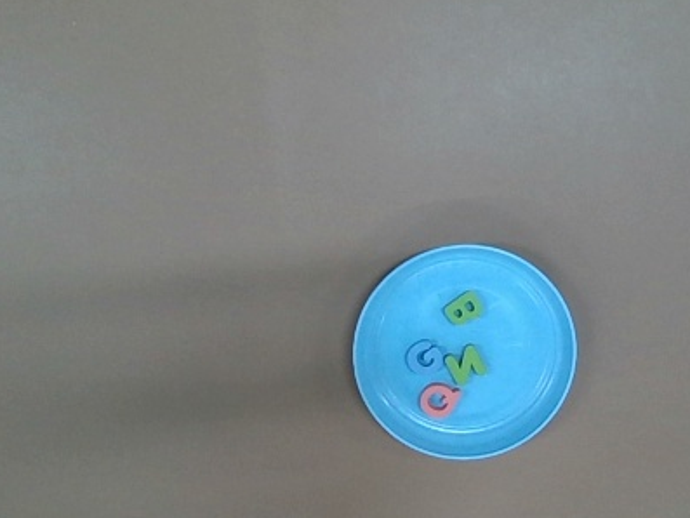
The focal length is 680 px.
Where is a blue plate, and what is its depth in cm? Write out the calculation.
Pixel: (464, 334)
Endpoints: (353, 351), (576, 351)
Span in pixels = 576 - 353 = 223 px
Real span ~ 19.6 cm
Distance = focal length * real span / span in pixels = 680 * 19.6 / 223 = 59.8 cm
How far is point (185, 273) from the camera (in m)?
0.596
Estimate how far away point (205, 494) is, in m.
0.641
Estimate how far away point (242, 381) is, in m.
0.618
